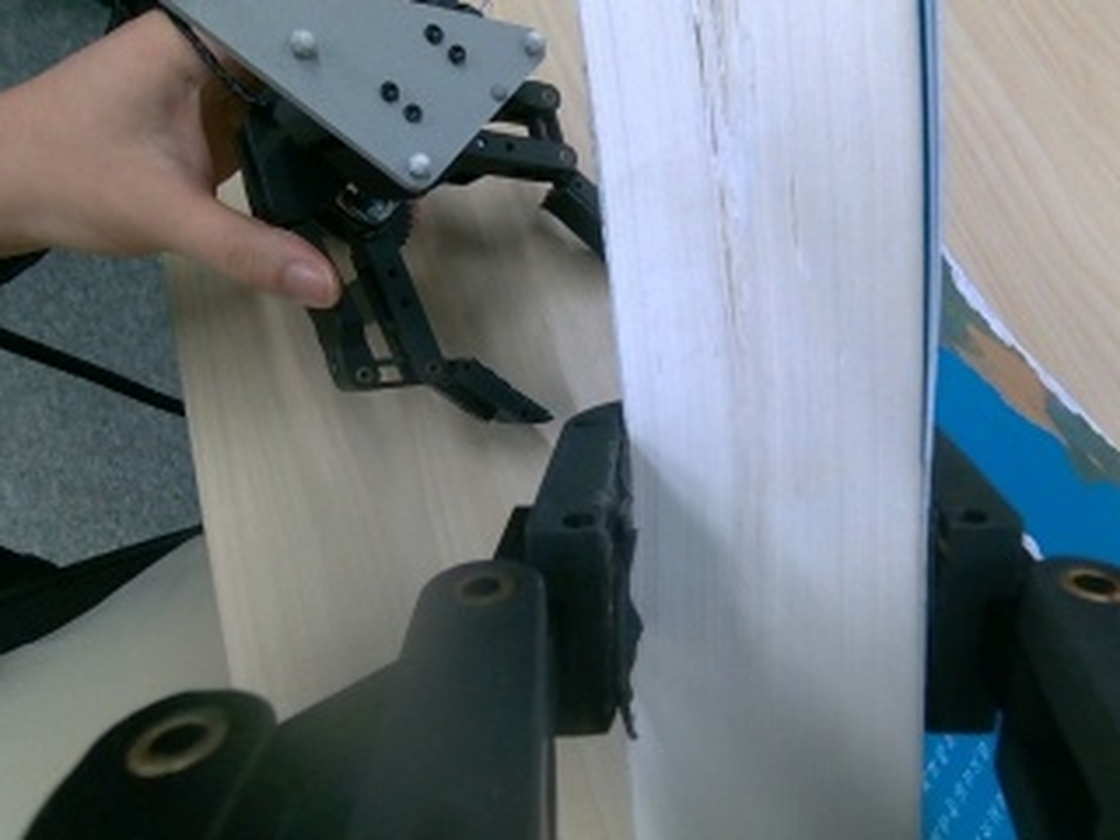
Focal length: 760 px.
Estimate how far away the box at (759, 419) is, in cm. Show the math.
Real size ≈ 3.4 cm
Opposite edges: (629, 424), (930, 413)
Apparent size = √((930 - 629)² + (424 - 413)²) = 301 px
Depth = focal length · real size / apparent size = 760 · 3.4 / 301 = 8.6 cm
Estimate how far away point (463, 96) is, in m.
0.196
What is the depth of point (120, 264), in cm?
108.8
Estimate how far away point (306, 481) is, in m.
0.291
